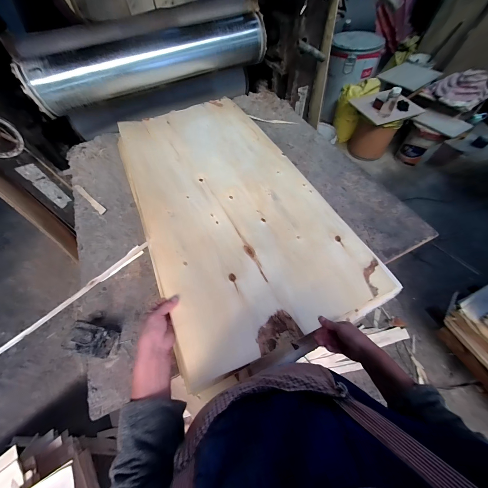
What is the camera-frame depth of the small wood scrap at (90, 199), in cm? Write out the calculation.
Edges: (75, 184), (104, 213)
True size across the line of sight ≈ 17.5 cm
Apparent size = √((104 - 75)² + (213 - 184)²) = 41 px
Focal length ≈ 210 px
Depth = focal length · true size / apparent size = 210 · 17.5 / 41 = 89.6 cm
